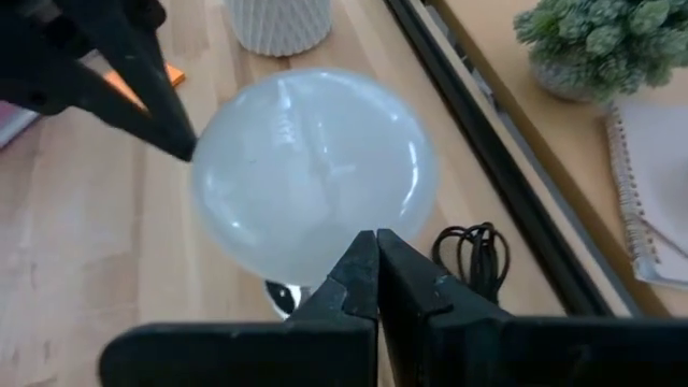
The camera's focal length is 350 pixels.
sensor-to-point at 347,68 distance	38.9 centimeters.
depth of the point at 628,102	33.8 centimeters.
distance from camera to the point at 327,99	14.9 centimeters.
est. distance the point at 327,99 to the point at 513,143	24.4 centimeters.
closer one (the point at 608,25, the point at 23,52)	The point at 23,52.
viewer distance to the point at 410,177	13.6 centimeters.
